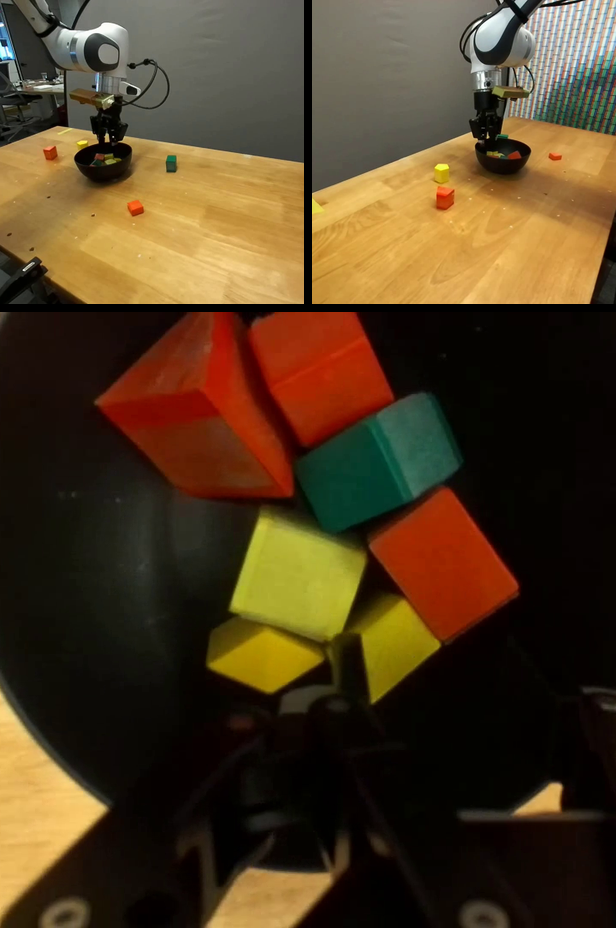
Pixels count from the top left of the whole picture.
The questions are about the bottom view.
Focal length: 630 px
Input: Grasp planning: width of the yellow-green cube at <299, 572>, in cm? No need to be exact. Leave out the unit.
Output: 3
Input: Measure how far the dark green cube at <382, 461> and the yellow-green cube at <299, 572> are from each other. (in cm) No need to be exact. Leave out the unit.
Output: 4
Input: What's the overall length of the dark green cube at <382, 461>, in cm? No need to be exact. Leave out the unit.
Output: 4
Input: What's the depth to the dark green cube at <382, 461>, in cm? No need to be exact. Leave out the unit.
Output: 16
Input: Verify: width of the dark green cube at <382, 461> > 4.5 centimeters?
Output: No
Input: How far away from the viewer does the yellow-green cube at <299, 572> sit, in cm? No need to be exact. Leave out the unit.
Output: 18
